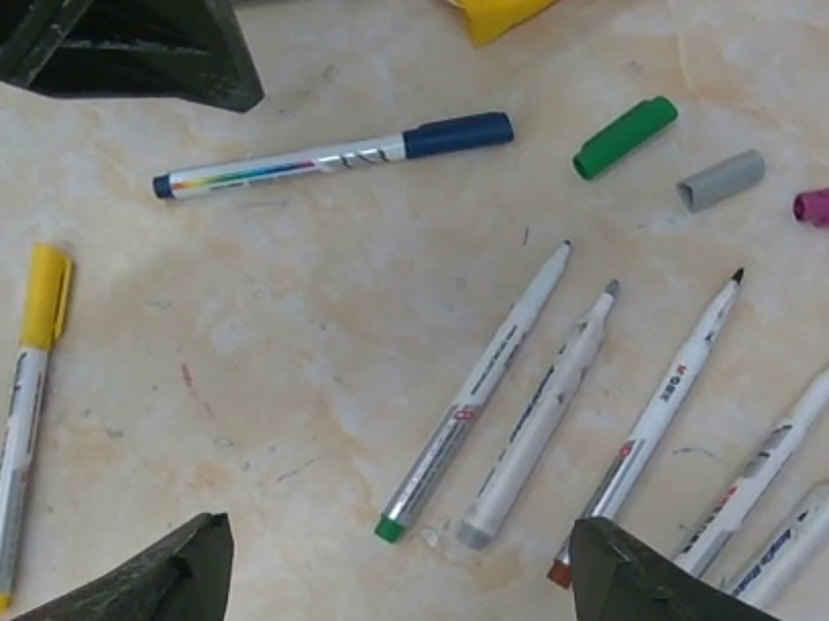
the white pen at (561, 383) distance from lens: 28.8 cm.
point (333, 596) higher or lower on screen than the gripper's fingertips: Lower.
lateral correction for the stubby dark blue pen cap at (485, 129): Right.
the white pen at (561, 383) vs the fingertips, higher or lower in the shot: Higher.
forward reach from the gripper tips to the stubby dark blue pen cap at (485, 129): 20.1 cm.
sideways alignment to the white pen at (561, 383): Right by 5.4 cm.
